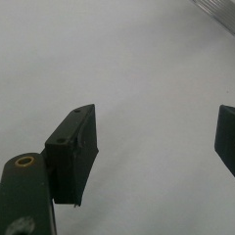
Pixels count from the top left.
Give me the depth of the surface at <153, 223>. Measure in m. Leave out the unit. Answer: 0.15
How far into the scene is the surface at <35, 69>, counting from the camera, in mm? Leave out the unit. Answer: 187
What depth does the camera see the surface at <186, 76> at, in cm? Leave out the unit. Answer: 23
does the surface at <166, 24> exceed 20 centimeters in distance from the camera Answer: Yes.
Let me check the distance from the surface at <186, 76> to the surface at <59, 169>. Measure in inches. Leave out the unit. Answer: 8
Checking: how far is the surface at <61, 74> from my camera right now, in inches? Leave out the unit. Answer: 7
